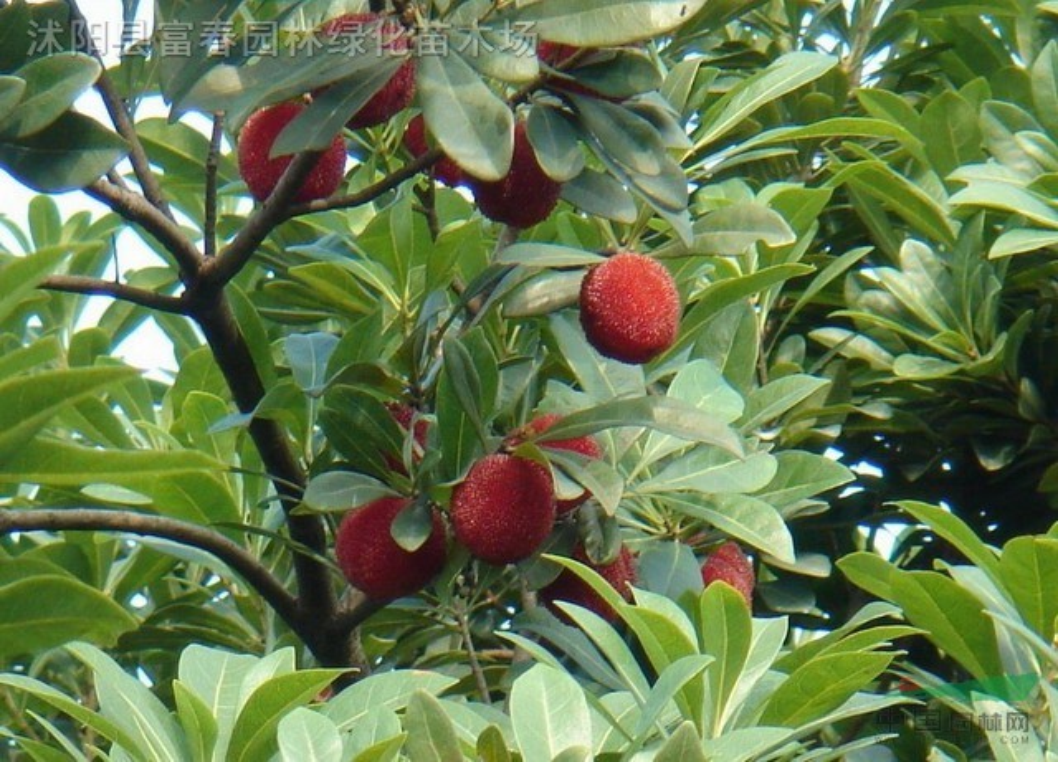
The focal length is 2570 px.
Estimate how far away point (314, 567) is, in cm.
74.9
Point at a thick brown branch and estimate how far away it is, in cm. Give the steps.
Pixel: (275, 468)
Edges: (212, 296), (341, 663)
Apparent span = sqrt((341 - 212)^2 + (663 - 296)^2) = 389 px
Actual span ≈ 11.1 cm
Distance = focal length * actual span / apparent span = 2570 * 11.1 / 389 = 73.3 cm
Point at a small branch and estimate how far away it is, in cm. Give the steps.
Pixel: (371, 189)
Edges: (291, 217), (442, 154)
Apparent span = sqrt((442 - 291)^2 + (217 - 154)^2) = 164 px
Actual span ≈ 4.2 cm
Distance = focal length * actual span / apparent span = 2570 * 4.2 / 164 = 65.8 cm
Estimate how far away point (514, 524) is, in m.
0.67
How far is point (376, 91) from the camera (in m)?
0.63
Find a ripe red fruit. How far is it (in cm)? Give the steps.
Pixel: (377, 45)
Edges: (364, 14), (392, 116)
Apparent span = sqrt((392 - 364)^2 + (116 - 14)^2) = 106 px
Actual span ≈ 2.7 cm
Distance = focal length * actual span / apparent span = 2570 * 2.7 / 106 = 65.5 cm
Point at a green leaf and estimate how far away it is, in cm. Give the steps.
Pixel: (648, 419)
Edges: (551, 427), (741, 440)
Apparent span = sqrt((741 - 551)^2 + (440 - 427)^2) = 190 px
Actual span ≈ 5.0 cm
Distance = focal length * actual span / apparent span = 2570 * 5.0 / 190 = 67.6 cm
